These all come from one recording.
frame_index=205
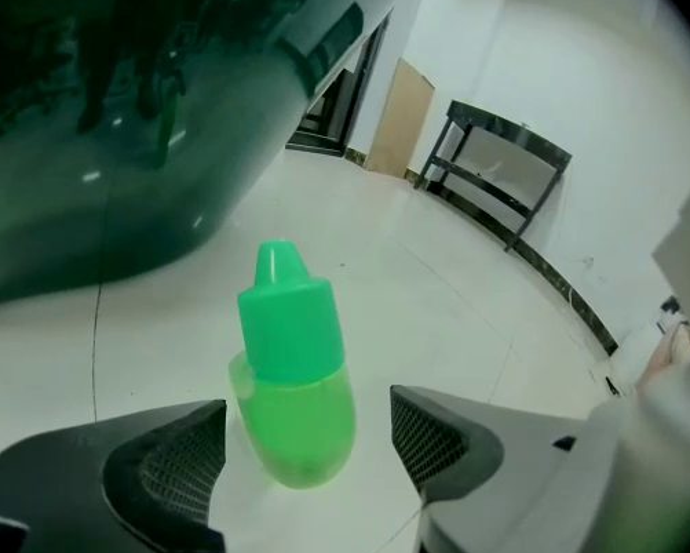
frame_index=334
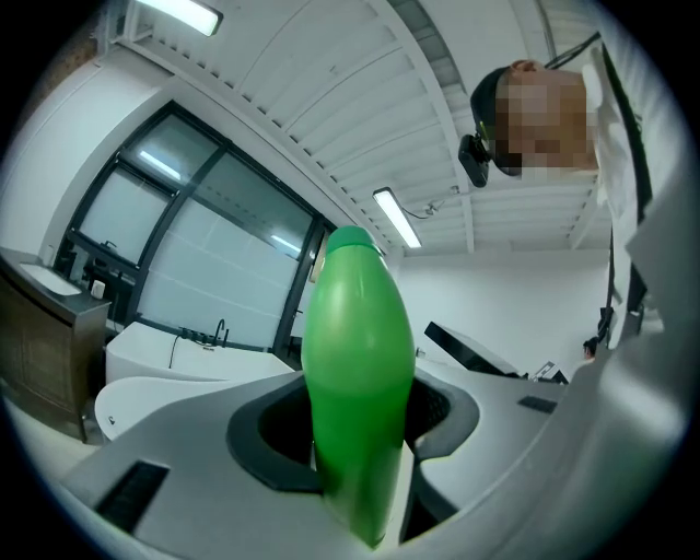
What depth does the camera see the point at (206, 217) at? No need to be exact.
Its depth is about 1.2 m.
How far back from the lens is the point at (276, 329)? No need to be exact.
It's about 1.8 m away.
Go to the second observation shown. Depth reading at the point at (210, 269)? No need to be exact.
The depth is 1.3 m.
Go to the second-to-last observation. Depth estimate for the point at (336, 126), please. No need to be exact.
The depth is 1.7 m.
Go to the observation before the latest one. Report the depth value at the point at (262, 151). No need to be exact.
The depth is 0.3 m.
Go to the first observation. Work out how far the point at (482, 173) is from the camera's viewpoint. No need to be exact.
I'd estimate 1.6 m.
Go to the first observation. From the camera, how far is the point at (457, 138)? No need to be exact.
About 1.7 m.
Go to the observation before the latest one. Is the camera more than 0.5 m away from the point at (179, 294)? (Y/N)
N
